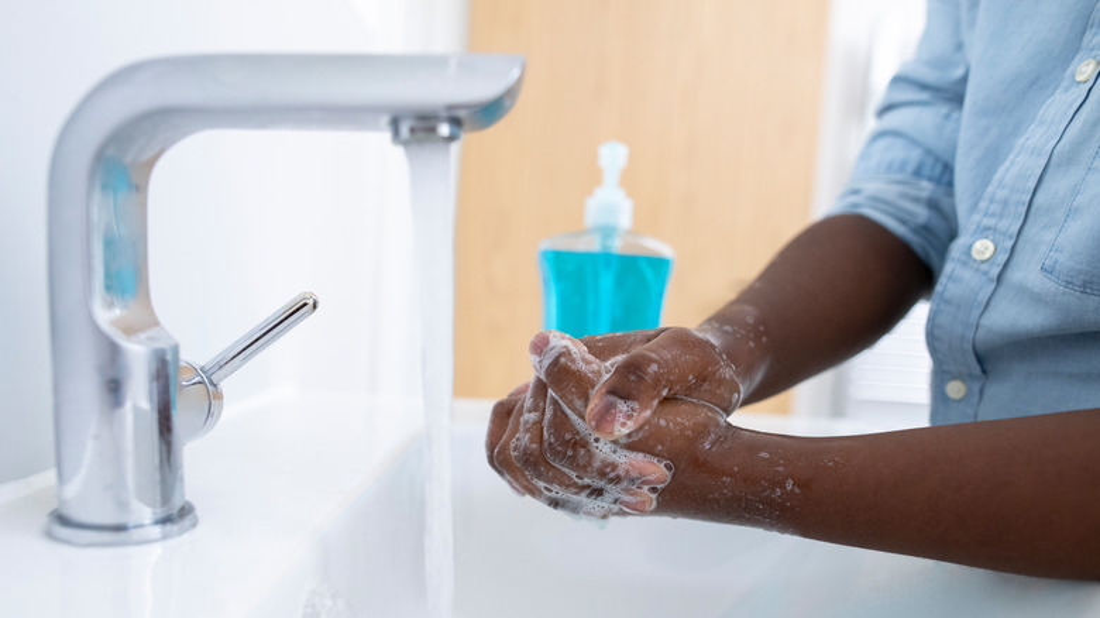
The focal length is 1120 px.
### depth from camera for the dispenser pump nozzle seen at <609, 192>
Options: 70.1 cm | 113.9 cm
70.1 cm

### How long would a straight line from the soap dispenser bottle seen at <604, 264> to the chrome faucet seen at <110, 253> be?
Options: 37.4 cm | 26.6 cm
37.4 cm

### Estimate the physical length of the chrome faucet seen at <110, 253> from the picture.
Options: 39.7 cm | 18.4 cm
18.4 cm

